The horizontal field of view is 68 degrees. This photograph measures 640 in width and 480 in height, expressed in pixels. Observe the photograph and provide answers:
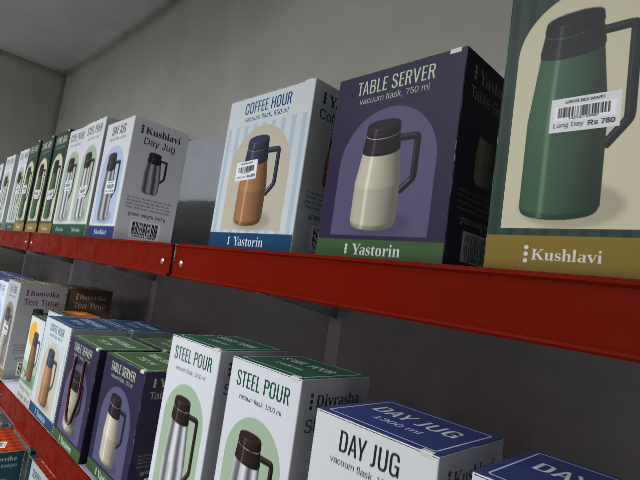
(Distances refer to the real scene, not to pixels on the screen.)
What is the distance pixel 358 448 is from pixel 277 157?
369mm

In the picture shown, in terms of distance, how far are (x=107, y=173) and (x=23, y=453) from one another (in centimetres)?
94.8

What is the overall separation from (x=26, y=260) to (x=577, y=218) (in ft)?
10.455

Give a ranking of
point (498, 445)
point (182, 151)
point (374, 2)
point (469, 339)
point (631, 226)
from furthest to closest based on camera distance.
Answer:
point (374, 2) → point (182, 151) → point (469, 339) → point (498, 445) → point (631, 226)

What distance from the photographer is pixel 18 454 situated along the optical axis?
4.590ft

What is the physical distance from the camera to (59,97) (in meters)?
3.097

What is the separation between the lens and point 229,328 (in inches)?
51.38

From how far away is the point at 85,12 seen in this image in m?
2.277

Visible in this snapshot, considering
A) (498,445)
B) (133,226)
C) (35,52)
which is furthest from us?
(35,52)

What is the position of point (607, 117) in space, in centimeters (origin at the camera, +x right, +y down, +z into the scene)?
(21.5, -9.2, 35.4)

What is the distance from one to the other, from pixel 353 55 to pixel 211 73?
2.364 feet

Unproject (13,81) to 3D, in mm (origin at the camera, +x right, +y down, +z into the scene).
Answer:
(-1886, -975, 2914)

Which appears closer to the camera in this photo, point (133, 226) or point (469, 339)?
point (469, 339)

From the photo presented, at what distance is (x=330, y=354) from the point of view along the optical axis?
3.382ft

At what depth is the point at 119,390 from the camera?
0.841 meters

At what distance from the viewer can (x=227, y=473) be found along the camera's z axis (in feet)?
1.957

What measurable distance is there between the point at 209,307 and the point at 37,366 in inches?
17.65

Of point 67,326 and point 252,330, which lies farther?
point 252,330

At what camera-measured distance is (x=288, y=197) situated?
602 millimetres

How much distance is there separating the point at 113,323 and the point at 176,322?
0.313 meters

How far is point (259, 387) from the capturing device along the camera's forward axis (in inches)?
22.92

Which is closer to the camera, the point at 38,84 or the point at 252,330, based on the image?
the point at 252,330

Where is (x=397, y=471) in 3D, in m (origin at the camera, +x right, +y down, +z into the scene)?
(0.070, 0.210, 0.429)
